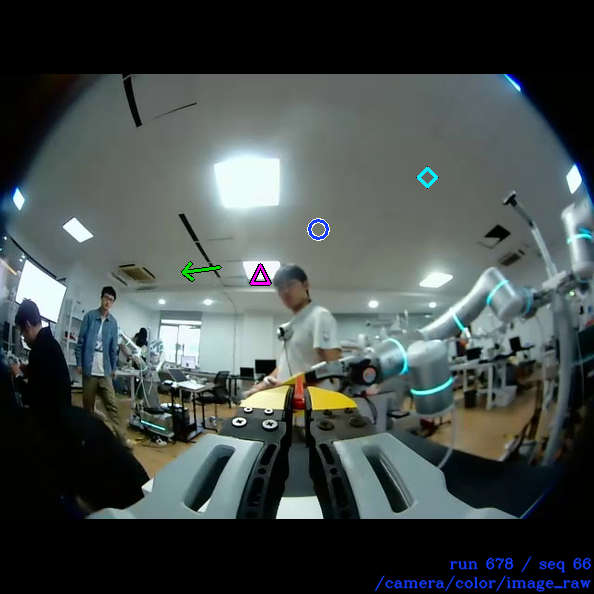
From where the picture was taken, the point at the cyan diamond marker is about 1.4m away.
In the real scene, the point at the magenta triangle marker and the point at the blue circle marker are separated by 1.5m, point to point.
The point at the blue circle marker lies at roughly 2.3m from the camera.
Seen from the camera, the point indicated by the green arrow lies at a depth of 3.1m.
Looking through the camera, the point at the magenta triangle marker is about 3.4m away.
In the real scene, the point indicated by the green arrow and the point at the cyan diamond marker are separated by 3.9m, point to point.
